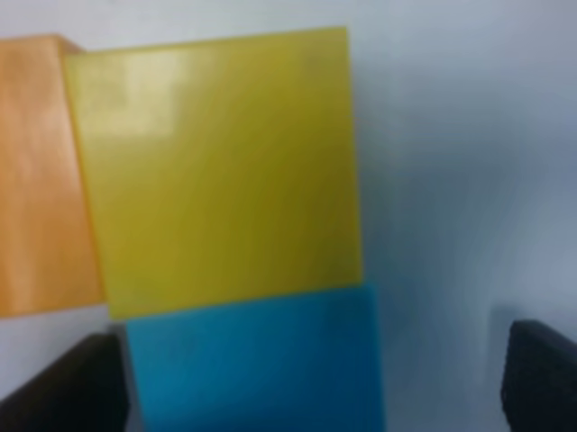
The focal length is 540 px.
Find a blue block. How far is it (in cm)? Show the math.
Pixel: (279, 364)
Edge pixels: (137, 382), (378, 358)
Apparent span = sqrt((378 - 137)^2 + (382 - 358)^2) = 242 px
Real span ≈ 4.3 cm
Distance from the camera = focal length * real span / apparent span = 540 * 4.3 / 242 = 9.6 cm
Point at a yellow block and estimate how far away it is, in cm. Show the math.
Pixel: (217, 148)
Edge pixels: (87, 187), (354, 160)
Apparent span = sqrt((354 - 87)^2 + (187 - 160)^2) = 268 px
Real span ≈ 4.4 cm
Distance from the camera = focal length * real span / apparent span = 540 * 4.4 / 268 = 8.9 cm
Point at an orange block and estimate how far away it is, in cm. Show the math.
Pixel: (50, 211)
Edge pixels: (25, 38), (51, 310)
Apparent span = sqrt((51 - 25)^2 + (310 - 38)^2) = 273 px
Real span ≈ 4.6 cm
Distance from the camera = focal length * real span / apparent span = 540 * 4.6 / 273 = 9.1 cm
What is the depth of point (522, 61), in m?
0.126
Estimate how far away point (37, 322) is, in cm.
12.3
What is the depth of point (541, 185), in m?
0.131
